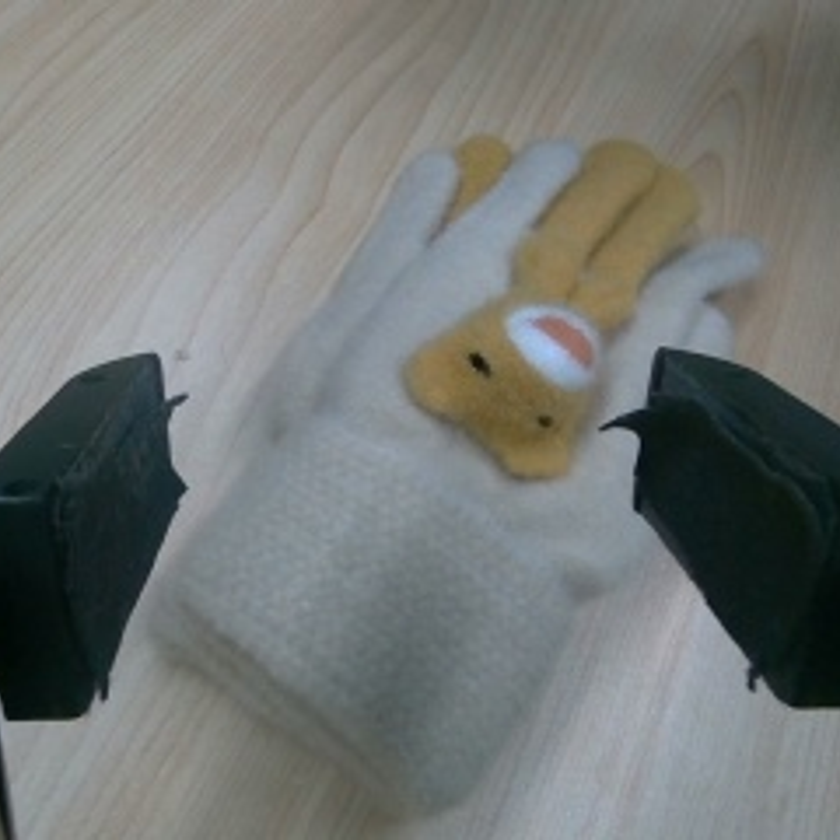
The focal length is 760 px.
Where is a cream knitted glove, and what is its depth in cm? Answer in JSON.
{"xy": [369, 593], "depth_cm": 15.5}
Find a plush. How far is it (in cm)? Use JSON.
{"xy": [502, 376], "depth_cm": 16.0}
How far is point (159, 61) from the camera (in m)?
0.28
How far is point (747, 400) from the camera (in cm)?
8.9
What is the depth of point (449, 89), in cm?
28.0
